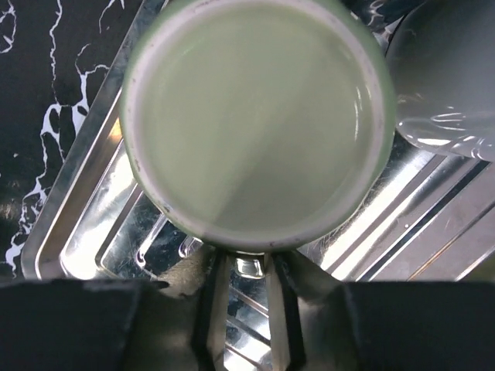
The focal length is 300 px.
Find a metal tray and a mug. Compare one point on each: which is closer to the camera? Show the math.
Metal tray: pixel (423, 223), depth ≈ 18.0 cm
Mug: pixel (258, 108), depth ≈ 8.4 cm
Depths: 8.4 < 18.0
Closer: mug
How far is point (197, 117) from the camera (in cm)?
8.5
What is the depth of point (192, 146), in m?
0.09
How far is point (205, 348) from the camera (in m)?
0.07
